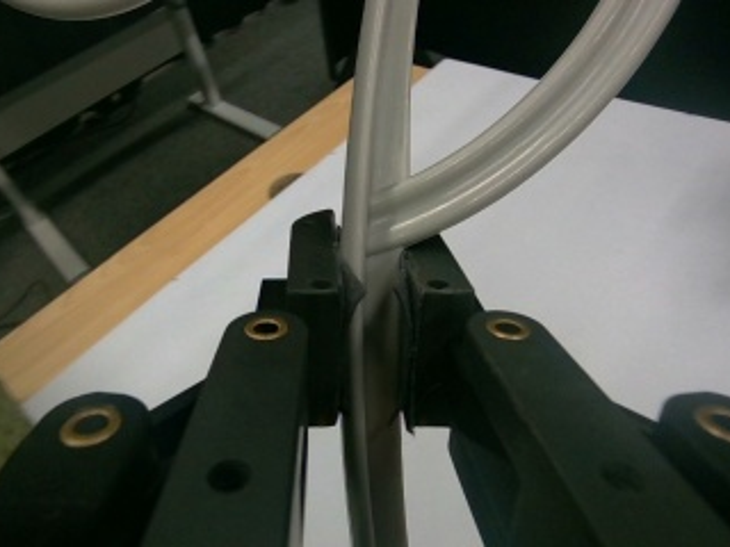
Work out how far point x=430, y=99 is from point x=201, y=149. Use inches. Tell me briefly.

Approximately 55.5 inches.

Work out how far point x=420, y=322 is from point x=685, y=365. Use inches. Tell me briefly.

Approximately 11.8 inches.

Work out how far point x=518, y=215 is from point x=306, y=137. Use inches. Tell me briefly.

Approximately 10.1 inches.

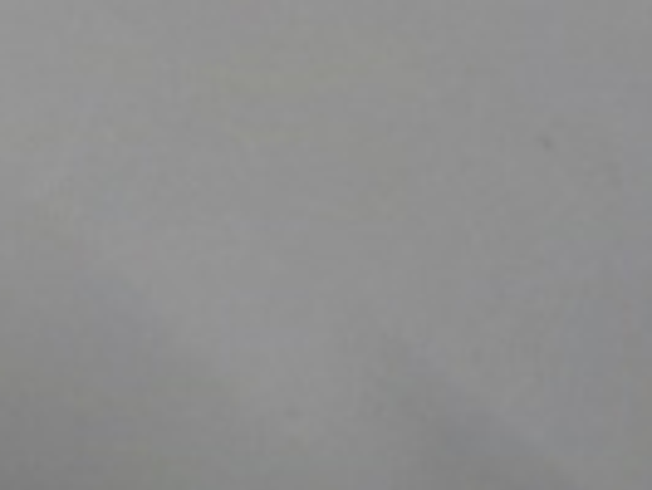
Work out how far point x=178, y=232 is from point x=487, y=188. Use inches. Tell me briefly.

Approximately 2.3 inches.

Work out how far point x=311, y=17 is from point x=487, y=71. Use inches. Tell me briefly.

Approximately 1.4 inches.

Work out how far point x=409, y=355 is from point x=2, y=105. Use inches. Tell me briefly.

Approximately 2.9 inches.

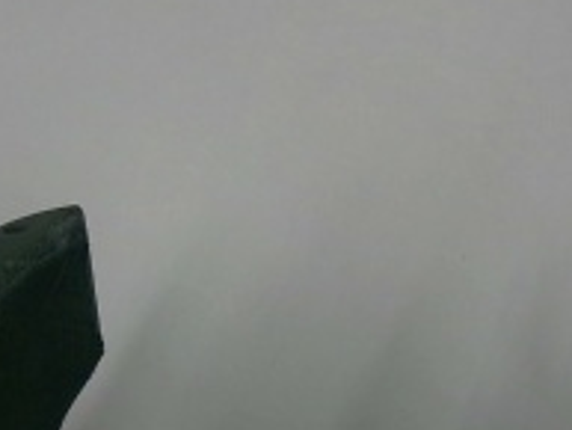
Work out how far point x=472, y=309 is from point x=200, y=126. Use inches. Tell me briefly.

Approximately 4.0 inches.

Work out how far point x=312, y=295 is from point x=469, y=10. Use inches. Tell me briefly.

Approximately 4.3 inches.

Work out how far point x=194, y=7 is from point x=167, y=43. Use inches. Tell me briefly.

Approximately 0.7 inches.

